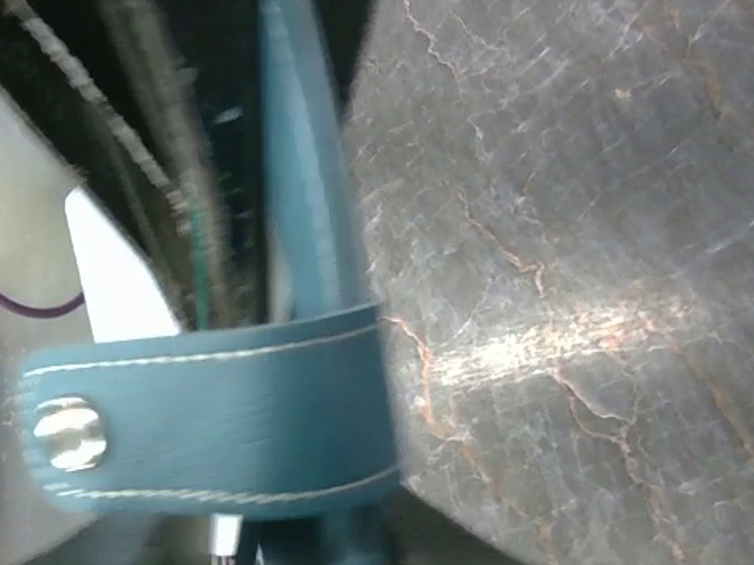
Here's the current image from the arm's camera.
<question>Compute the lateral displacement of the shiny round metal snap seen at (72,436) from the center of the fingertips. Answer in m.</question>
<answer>About 0.025 m left, I think.</answer>
